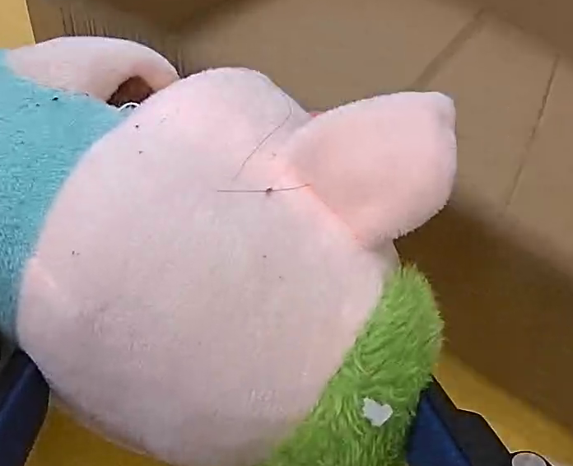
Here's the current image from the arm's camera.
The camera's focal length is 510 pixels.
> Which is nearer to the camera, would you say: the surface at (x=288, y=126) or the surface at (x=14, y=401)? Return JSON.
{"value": "surface at (x=14, y=401)"}
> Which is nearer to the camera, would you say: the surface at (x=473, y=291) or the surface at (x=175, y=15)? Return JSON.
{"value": "surface at (x=473, y=291)"}
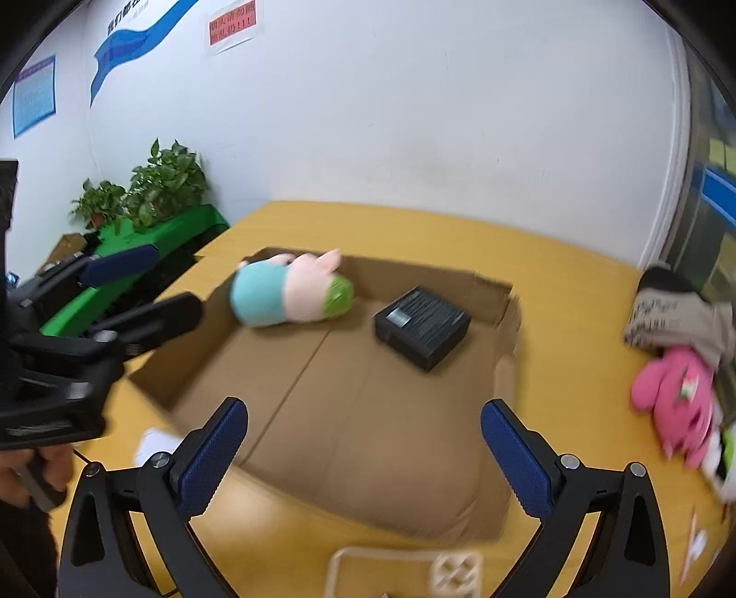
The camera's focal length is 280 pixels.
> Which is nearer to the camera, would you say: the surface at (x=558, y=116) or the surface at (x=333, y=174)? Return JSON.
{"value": "surface at (x=558, y=116)"}
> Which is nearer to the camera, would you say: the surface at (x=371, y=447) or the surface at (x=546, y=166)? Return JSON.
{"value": "surface at (x=371, y=447)"}
